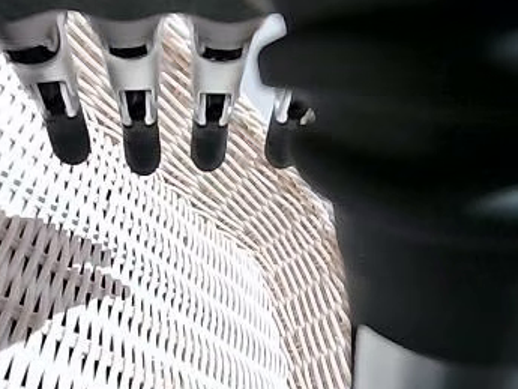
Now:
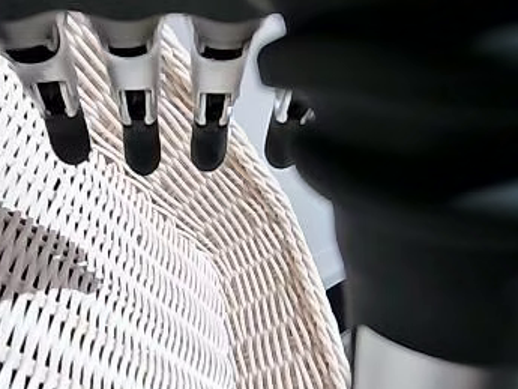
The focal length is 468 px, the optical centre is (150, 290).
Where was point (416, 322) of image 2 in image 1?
on the gripper
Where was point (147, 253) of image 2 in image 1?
[194, 252]
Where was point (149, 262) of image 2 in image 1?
[196, 261]
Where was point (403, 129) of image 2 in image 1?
on the gripper
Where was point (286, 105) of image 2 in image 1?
on the gripper
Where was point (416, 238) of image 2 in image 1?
on the gripper
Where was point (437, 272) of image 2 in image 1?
on the gripper
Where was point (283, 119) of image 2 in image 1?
on the gripper
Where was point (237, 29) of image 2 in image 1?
on the gripper
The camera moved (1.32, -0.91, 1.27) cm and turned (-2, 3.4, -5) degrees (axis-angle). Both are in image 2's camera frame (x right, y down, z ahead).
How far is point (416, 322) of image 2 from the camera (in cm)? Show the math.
Match in image 1: it moves with the camera, so can't triangulate
Estimated depth ~ 5.9 cm
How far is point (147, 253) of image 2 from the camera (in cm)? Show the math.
Match in image 1: (194, 252)
Lens distortion: small
With the camera's turn undone = (194, 252) rotated by (2, -3.4, 5) degrees = (170, 238)
Parallax in x = 170 - 147 = 23 px
Pixels from centre = 170 - 150 = 20 px
Depth = (focal length * move right - pixels from centre * move ahead) / parallax = (468 * 1.32 - 20 * 1.27) / 23 = (617.76 - 25.4) / 23 = 592.36 / 23 = 25.8 cm
